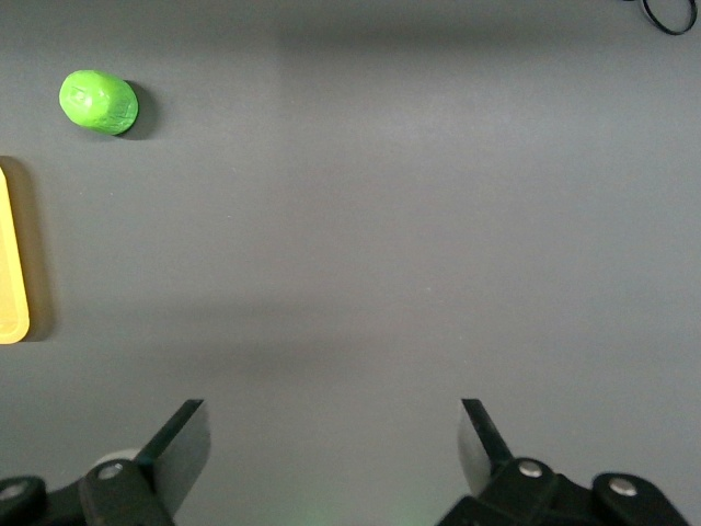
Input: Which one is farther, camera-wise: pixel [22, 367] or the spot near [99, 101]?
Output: pixel [22, 367]
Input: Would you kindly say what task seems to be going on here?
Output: The gripper is open and empty above the surface, perhaps about to pick something up, but the exact task isn't clear.
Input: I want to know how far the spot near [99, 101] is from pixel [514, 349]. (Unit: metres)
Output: 0.627m
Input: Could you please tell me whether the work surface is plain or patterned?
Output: The surface looks plain, with no printed pattern.
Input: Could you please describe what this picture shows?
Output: An open black gripper is seen over a plain grey surface, with a shiny bright green rounded object at the upper left, part of a yellow item at the left edge and a bit of black cord or loop at the top right.
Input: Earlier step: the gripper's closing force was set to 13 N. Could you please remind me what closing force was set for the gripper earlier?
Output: The closing force was set to 13 N.
